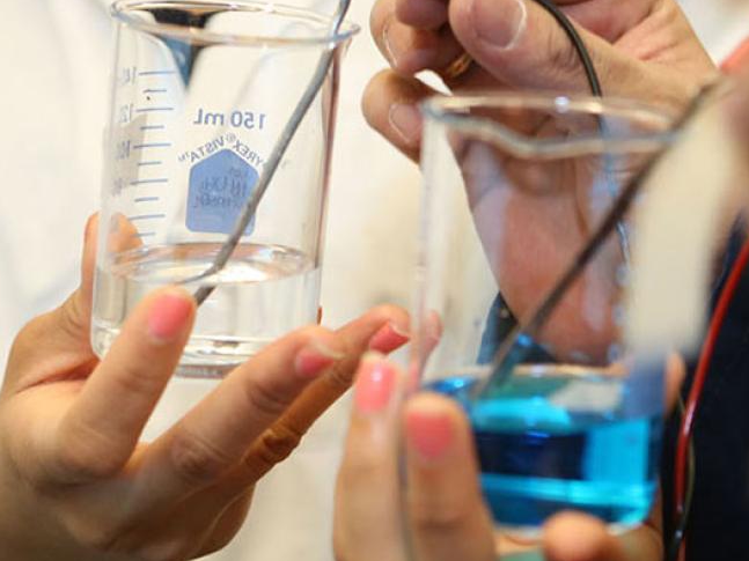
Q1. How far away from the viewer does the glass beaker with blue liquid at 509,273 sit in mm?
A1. 422

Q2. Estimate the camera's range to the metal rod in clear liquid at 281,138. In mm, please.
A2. 474

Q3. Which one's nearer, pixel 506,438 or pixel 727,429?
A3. pixel 506,438

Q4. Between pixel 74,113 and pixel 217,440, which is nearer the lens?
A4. pixel 217,440

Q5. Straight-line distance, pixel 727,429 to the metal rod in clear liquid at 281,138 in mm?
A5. 181

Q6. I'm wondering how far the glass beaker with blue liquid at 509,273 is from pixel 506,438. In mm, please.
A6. 39

